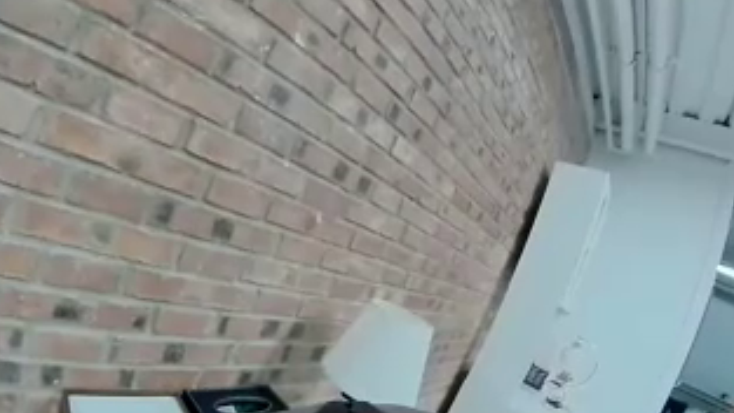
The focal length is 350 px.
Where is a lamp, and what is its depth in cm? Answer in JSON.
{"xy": [376, 362], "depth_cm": 65.7}
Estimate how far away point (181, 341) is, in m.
0.57
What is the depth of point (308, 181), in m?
0.67
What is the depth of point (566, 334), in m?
2.10
